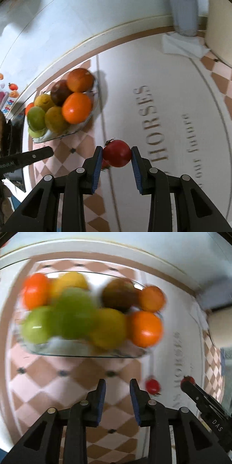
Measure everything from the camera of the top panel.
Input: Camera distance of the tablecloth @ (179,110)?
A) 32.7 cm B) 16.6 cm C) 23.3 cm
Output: B
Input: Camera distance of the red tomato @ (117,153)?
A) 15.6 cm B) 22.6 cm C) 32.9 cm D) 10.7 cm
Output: D
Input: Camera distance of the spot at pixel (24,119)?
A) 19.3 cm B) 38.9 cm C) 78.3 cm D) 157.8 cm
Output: B
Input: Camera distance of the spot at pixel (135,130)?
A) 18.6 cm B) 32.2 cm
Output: A
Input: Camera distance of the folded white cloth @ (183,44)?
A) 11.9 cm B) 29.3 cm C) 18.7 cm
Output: C
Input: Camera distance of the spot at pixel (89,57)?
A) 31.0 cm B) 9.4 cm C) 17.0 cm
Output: A
